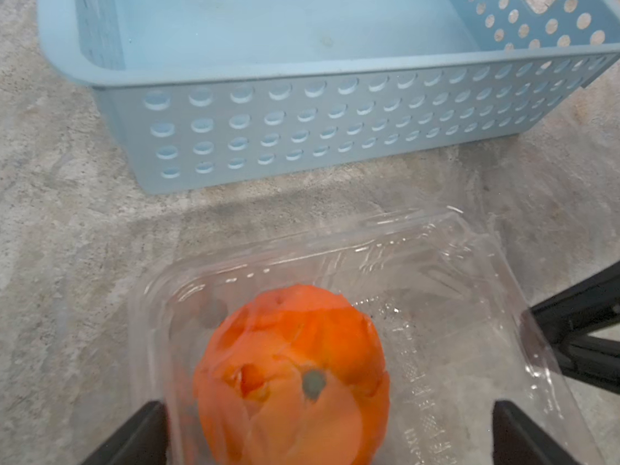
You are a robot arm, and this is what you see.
From where this photo was taken, how far away is the spot at [370, 337] (inches)? Format: JSON
Answer:
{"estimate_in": 5.0}
What is the depth value of the container at [440, 327] (inches)? Format: JSON
Answer:
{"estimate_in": 7.7}
Quick one: depth of the spot at [265, 199] (inches)? Format: JSON
Answer:
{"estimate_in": 8.0}
I'd like to know the distance between the container at [440, 327] and the spot at [229, 121]. I need it in inches. Format: JSON
Answer:
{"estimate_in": 5.6}
Tell me the distance from the viewpoint to the spot at [459, 350]. I need it in inches. Format: JSON
Answer:
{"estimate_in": 7.6}
Quick one: depth of the spot at [496, 426] (inches)? Format: JSON
Answer:
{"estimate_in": 3.7}
Checking: how far is the spot at [229, 121] from my camera right now (inches)? Format: JSON
Answer:
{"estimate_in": 6.0}
Say the depth of the spot at [375, 353]. I need it in inches. Format: JSON
Answer:
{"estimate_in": 5.0}
